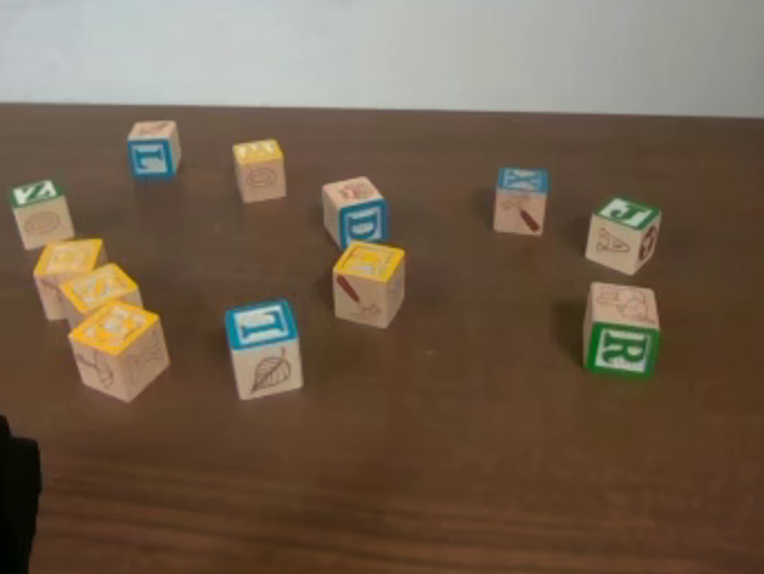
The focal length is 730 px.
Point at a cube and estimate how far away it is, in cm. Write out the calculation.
Pixel: (260, 324)
Endpoints: (256, 303), (273, 393)
Apparent size = sqrt((273 - 256)^2 + (393 - 303)^2) = 92 px
Actual size ≈ 4.2 cm
Distance = focal length * actual size / apparent size = 730 * 4.2 / 92 = 33.3 cm
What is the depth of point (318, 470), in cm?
30.0
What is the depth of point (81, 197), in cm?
50.6
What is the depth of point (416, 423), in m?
0.321
